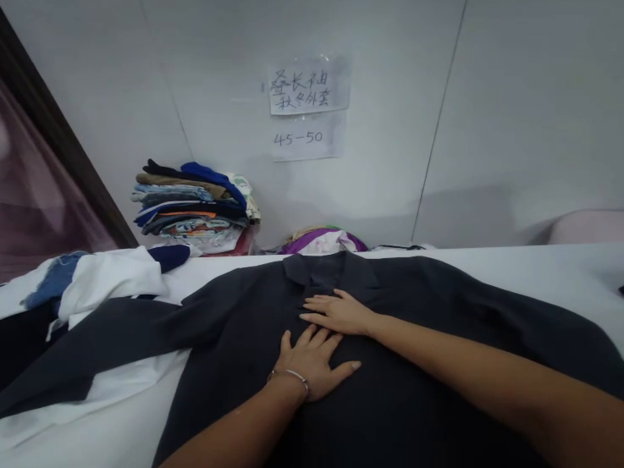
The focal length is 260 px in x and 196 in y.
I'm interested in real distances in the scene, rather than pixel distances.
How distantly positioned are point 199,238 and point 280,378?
82.7 centimetres

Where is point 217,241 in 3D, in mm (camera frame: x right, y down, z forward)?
(-373, 40, 994)

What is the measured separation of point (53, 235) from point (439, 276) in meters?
1.825

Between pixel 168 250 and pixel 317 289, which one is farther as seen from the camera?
pixel 168 250

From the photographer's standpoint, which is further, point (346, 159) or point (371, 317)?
point (346, 159)

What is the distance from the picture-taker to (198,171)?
1.118 m

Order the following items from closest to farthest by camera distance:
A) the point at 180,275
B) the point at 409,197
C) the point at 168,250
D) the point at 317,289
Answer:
the point at 317,289, the point at 180,275, the point at 168,250, the point at 409,197

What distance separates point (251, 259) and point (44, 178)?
1.464m

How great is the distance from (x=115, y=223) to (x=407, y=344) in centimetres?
191.8

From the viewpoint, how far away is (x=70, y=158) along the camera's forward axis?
55.39 inches

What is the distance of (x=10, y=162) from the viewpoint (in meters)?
1.077

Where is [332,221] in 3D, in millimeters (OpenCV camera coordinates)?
(92, -80, 1419)

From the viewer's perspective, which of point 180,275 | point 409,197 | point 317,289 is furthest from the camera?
point 409,197

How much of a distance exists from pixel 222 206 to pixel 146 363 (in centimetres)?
77.0

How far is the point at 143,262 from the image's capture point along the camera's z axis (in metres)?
0.506

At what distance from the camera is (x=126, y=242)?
1.638 meters

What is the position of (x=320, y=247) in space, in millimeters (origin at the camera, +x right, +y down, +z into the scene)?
(33, 88, 1247)

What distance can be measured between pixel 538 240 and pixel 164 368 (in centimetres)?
180.8

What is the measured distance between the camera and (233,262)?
736 mm

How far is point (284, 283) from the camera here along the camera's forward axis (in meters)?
0.567

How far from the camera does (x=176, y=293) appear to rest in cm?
57.6

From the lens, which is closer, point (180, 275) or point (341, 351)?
point (341, 351)

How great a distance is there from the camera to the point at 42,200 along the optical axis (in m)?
1.202
